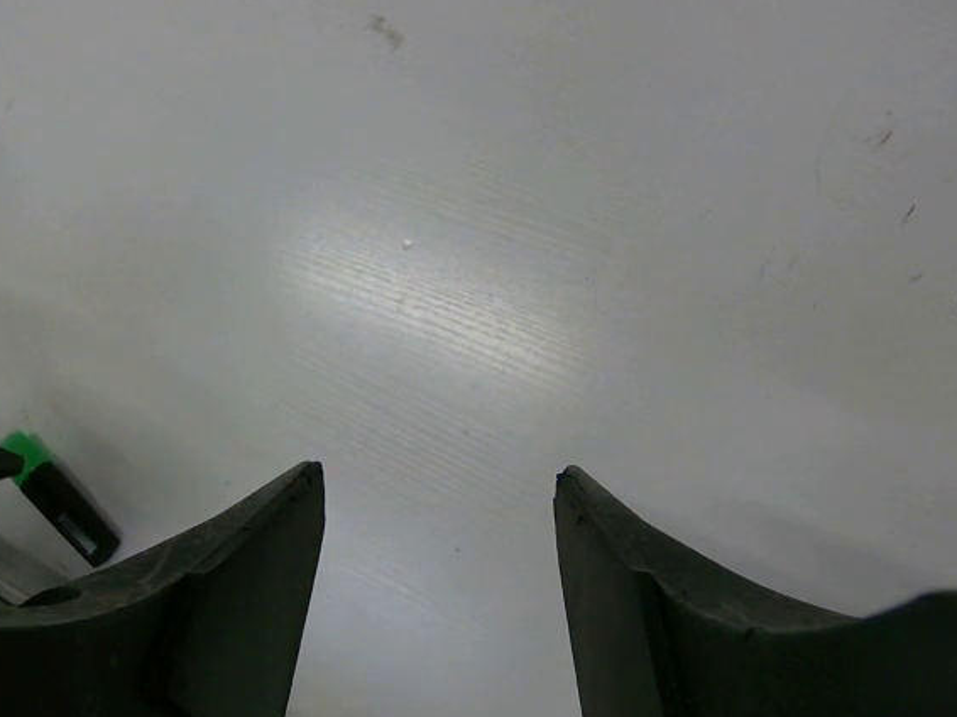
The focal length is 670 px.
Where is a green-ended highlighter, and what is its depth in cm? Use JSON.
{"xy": [44, 484], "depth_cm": 41.9}
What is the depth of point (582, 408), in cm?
33.6
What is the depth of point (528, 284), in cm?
34.6
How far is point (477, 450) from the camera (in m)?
0.35
